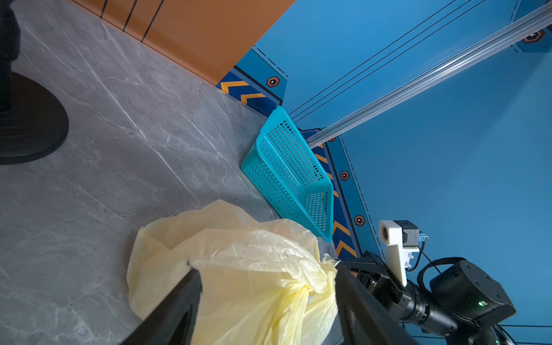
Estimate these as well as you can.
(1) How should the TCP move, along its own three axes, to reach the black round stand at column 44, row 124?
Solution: left 29.3 centimeters, up 2.5 centimeters, forward 18.7 centimeters
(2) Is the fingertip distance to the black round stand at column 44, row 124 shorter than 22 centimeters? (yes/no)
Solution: no
